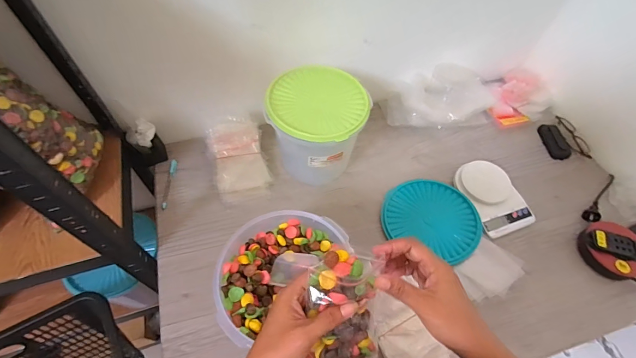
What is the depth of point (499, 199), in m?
0.747
